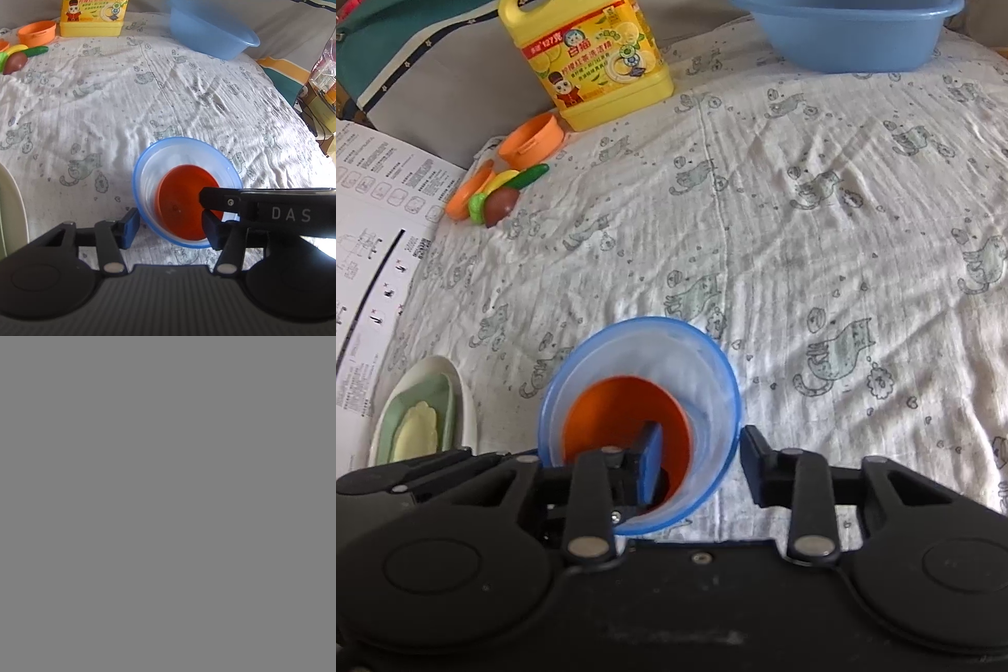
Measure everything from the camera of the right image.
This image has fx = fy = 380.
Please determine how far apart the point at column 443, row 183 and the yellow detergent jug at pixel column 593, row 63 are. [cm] 44.3 cm
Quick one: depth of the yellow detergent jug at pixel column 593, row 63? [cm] 35.5 cm
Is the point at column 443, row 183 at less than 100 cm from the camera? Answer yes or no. yes
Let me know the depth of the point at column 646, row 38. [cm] 34.0 cm
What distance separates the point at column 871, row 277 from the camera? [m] 0.198 m
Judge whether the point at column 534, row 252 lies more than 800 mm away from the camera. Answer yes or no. no
